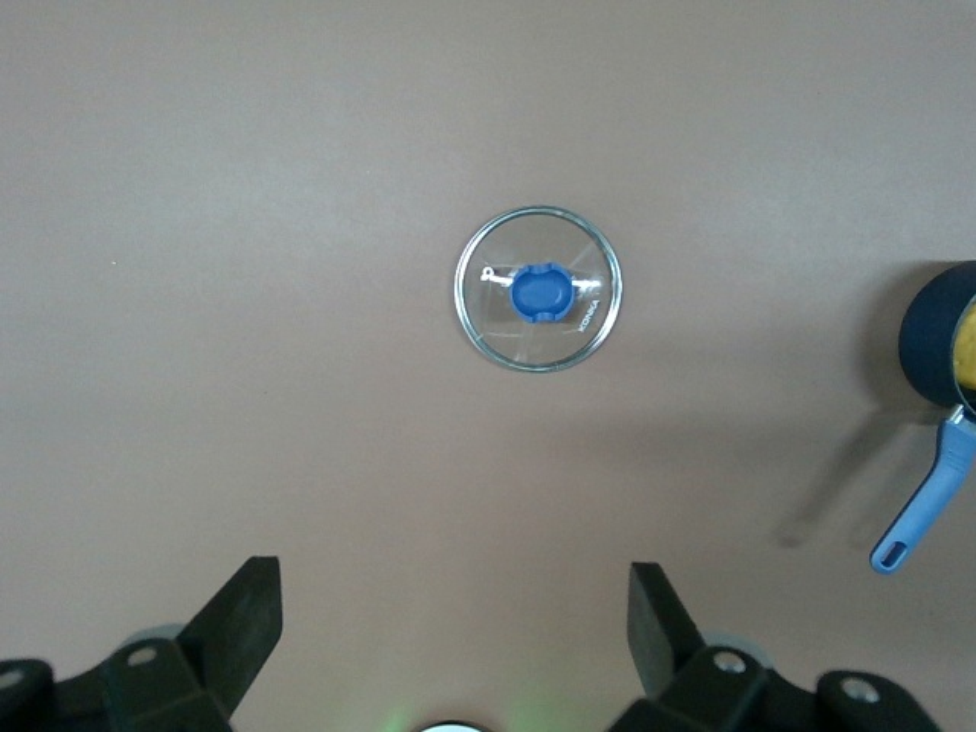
| camera range to the blue handle at pixel x=917, y=514 | 56.8cm |
| the lid at pixel x=537, y=281 distance from lens | 56.3cm |
| 3D dist the lid at pixel x=537, y=281 to the blue handle at pixel x=917, y=514 | 43.2cm |
